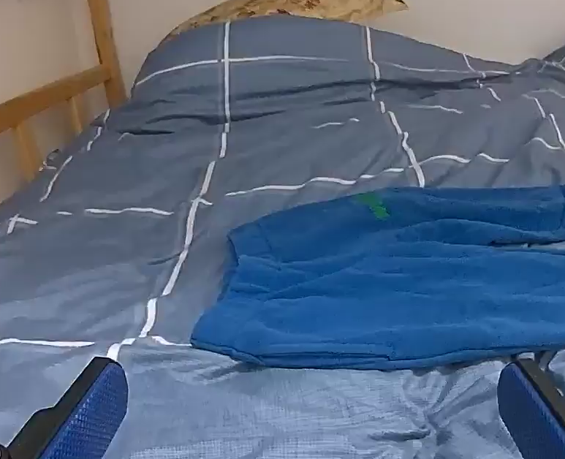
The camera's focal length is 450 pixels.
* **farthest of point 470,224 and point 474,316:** Point 470,224
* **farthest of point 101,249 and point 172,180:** Point 172,180
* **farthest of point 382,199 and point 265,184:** Point 265,184
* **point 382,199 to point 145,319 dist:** 32 centimetres
